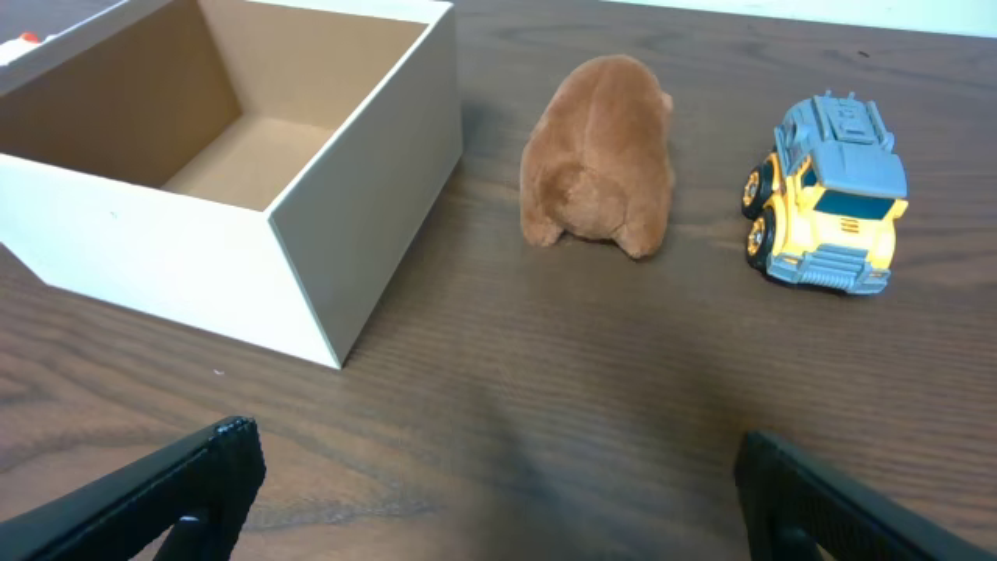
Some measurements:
Q: If the yellow truck near x=826, y=189 and the brown plush near x=597, y=176 swapped places, would the yellow truck near x=826, y=189 end up farther right in the picture? Format: JSON
A: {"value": "no"}
Q: To place a cup beside the brown plush near x=597, y=176 on the side away from the yellow truck near x=826, y=189, should it go left or right of the brown plush near x=597, y=176 in the image? Format: JSON
A: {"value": "left"}
